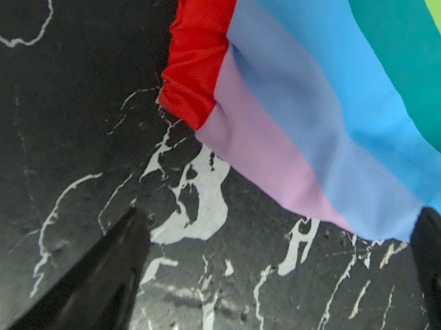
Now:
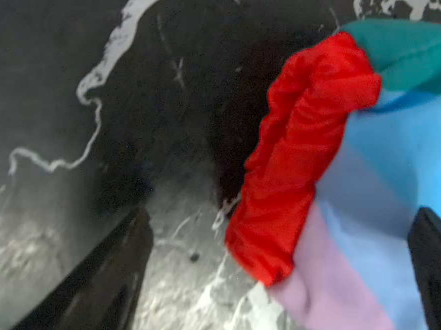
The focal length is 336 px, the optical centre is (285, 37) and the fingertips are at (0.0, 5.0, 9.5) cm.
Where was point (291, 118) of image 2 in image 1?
out of view
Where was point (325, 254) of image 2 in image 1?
[240, 93]
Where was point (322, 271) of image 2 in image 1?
[239, 106]
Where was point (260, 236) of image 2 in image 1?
[184, 76]
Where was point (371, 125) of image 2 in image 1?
out of view
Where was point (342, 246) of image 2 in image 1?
[256, 93]
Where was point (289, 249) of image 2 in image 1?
[210, 88]
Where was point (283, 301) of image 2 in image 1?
[210, 139]
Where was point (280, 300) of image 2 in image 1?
[208, 139]
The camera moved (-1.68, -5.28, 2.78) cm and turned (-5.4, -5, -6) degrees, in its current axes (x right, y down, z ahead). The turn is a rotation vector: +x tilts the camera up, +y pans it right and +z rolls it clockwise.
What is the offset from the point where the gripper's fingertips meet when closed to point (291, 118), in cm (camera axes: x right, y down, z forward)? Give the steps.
Match in image 1: out of view, so can't triangulate
Depth by eye ≈ 9.1 cm
Right of the camera ≈ 0.1 cm
Down from the camera ≈ 2.0 cm
Offset = (right, down, depth) - fingertips = (0.1, 2.0, 9.1) - (0.0, 5.0, 9.5) = (0.1, -3.0, -0.4) cm
Between the fingers? no
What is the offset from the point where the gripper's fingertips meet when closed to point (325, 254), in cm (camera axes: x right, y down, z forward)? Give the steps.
Match in image 1: (240, 93)
Lens distortion: small
With the camera's turn undone = (240, 93) rotated by (5.4, 5, 6) degrees = (266, 57)
Parallax in y = 57 - 254 = -197 px
Pixels from centre = 57 - 37 = 20 px
Depth = (focal length * move down - pixels from centre * move ahead) / parallax = (336 * (-5.28) - 20 * 2.78) / (-197) = (-1774.08 - 55.6) / (-197) = -1829.68 / (-197) = 9.3 cm
Right of the camera ≈ 1.1 cm
Down from the camera ≈ 5.6 cm
Offset = (right, down, depth) - fingertips = (1.1, 5.6, 9.3) - (0.0, 5.0, 9.5) = (1.1, 0.6, -0.2) cm
Between the fingers? yes
